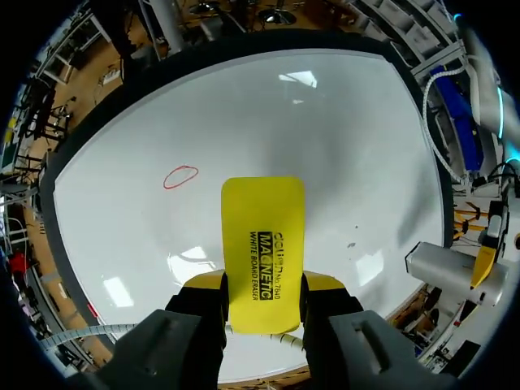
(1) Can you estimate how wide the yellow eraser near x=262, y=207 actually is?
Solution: 4.3 cm
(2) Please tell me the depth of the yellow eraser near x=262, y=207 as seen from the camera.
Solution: 9.2 cm
